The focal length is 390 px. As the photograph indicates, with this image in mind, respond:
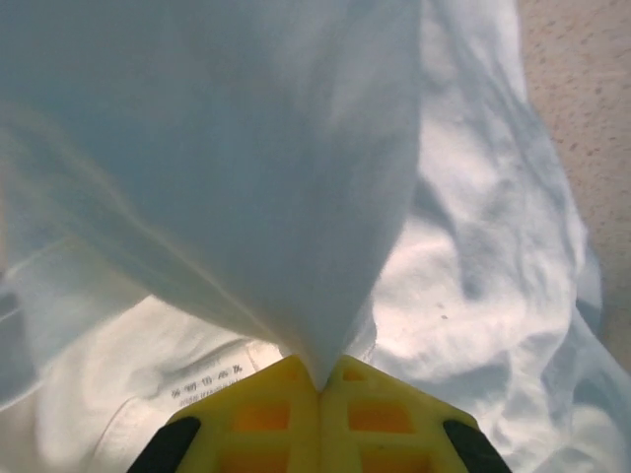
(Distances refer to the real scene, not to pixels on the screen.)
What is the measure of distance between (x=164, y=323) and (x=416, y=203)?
0.099 m

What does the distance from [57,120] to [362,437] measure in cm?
10.0

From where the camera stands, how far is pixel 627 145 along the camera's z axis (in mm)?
246

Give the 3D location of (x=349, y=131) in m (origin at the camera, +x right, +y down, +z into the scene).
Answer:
(0.012, -0.036, 0.133)

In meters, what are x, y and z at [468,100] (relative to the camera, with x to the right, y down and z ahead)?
(0.061, -0.054, 0.153)

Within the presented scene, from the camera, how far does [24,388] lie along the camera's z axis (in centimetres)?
10.4

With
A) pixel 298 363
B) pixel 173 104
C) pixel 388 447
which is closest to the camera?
pixel 388 447

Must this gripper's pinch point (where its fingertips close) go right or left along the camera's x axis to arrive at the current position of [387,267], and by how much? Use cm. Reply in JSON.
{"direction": "right", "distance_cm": 2.6}

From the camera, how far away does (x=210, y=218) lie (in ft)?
0.367

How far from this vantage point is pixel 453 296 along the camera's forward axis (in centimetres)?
15.6

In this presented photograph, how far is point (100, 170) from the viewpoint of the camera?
0.327 feet

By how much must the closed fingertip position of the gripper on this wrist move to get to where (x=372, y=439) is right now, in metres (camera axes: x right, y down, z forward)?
(0.007, -0.004, -0.036)

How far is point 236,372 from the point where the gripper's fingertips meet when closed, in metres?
0.046

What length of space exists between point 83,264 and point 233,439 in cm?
7.7

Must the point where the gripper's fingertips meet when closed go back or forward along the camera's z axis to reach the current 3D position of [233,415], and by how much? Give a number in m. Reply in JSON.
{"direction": "back", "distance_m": 0.027}

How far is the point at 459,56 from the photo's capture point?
0.492 feet

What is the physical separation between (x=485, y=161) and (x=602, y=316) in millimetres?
255

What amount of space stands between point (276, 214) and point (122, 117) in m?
0.050

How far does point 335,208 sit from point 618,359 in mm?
405

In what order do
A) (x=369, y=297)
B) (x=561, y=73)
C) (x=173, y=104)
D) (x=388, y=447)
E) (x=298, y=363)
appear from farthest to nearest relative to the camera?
(x=561, y=73) > (x=369, y=297) > (x=173, y=104) > (x=298, y=363) > (x=388, y=447)

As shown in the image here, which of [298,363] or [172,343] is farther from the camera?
[172,343]

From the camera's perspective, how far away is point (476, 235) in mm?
160

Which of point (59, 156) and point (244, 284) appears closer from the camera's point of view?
point (59, 156)

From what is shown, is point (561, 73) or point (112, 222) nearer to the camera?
point (112, 222)

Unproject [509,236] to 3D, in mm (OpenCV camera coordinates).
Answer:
(87, 0, 171)

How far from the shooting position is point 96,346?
0.115 metres

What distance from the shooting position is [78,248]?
0.106m
